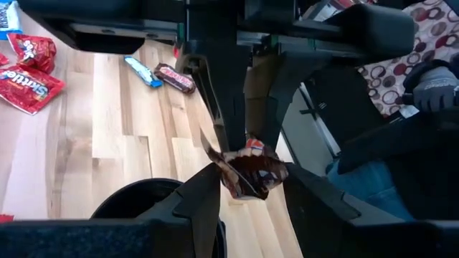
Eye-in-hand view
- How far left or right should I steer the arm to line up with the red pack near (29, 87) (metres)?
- My estimate is 0.313 m left.
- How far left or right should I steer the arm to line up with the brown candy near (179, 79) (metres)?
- My estimate is 0.128 m left.
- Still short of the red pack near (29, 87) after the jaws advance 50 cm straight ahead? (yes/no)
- No.
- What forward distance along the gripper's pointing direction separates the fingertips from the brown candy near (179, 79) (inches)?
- Something like 16.9 in.
